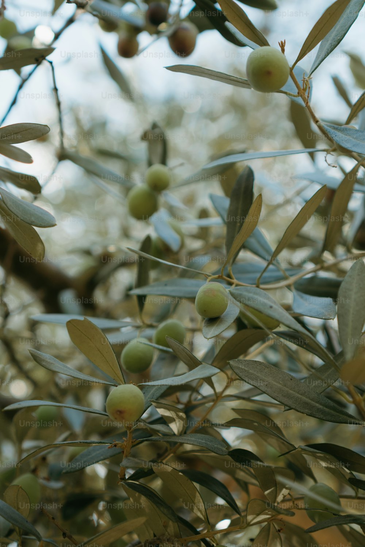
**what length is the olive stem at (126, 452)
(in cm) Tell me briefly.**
I make the olive stem at (126, 452) about 2.3cm.

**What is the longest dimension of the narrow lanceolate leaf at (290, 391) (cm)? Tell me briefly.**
It measures roughly 5.9cm.

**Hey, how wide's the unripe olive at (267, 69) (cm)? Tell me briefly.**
About 1.8cm across.

